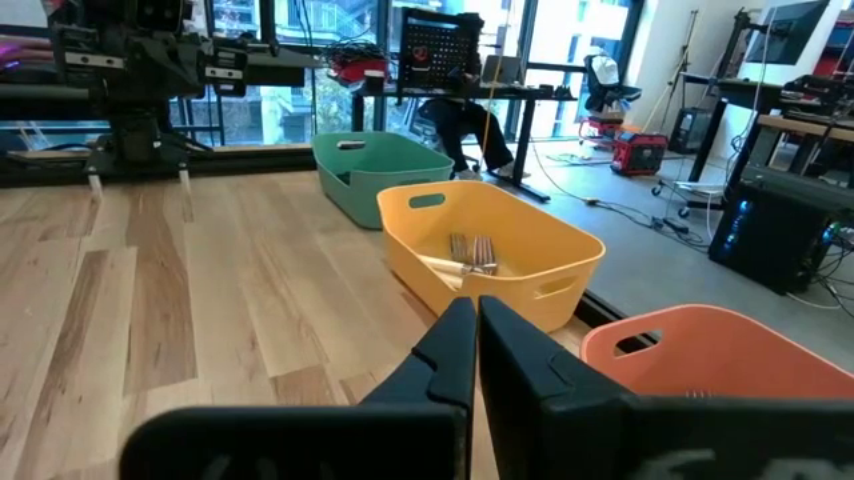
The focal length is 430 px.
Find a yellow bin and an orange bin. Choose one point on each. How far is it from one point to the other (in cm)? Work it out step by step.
Yellow bin: pixel (550, 254), depth ≈ 42.2 cm
Orange bin: pixel (718, 355), depth ≈ 29.1 cm
Gap in the image plane ≈ 10.3 cm
Depth gap = 42.2 − 29.1 = 13.1 cm
Total distance = √(gap in the image plane² + depth gap²) = √(10.3² + 13.1²) = 16.7 cm
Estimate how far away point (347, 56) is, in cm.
257.1
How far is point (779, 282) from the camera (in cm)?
230.3
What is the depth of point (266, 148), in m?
0.804
